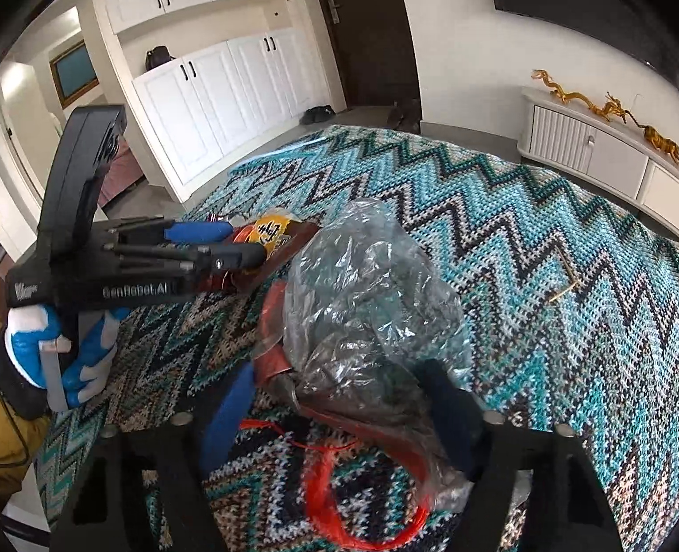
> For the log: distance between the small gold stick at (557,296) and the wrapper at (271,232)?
Just about 0.184 m.
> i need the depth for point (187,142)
The camera is 1.412 m from point (187,142).
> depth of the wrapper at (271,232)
0.177 m or so.
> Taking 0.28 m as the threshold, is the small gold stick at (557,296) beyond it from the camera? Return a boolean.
False
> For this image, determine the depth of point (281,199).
I'd estimate 0.238 m.
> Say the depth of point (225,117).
Depth: 1.542 m.
